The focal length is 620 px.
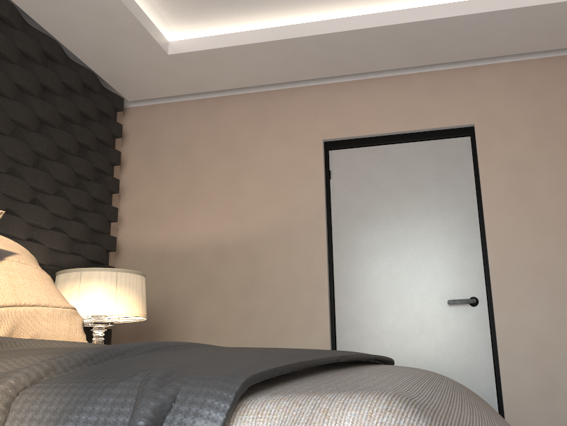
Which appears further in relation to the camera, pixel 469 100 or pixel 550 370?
pixel 469 100

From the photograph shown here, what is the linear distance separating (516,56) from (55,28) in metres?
2.83

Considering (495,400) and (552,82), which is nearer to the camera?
(495,400)

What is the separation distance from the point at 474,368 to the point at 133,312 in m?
1.98

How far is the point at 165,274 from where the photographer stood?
13.8 ft

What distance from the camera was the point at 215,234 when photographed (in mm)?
4184

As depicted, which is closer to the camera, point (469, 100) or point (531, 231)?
point (531, 231)

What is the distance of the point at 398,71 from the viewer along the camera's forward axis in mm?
4120

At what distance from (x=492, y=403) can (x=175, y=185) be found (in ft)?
8.19

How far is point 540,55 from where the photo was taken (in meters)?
3.89

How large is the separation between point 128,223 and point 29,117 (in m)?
1.18

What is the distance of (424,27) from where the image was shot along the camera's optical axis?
140 inches

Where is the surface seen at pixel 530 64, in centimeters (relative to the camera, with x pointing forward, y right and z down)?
(389, 161, -96)

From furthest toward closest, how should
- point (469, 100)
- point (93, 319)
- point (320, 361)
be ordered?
1. point (469, 100)
2. point (93, 319)
3. point (320, 361)

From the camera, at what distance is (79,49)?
12.4 ft

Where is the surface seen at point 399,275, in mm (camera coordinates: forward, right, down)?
(3850, 732, 391)

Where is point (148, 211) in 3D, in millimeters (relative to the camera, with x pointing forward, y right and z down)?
(4355, -930, -13)

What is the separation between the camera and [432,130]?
400 cm

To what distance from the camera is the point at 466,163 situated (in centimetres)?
391

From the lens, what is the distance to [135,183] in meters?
4.43

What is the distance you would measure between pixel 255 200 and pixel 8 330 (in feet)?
8.90

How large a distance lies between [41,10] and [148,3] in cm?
58

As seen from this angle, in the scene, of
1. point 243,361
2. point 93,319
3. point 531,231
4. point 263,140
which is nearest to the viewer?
point 243,361
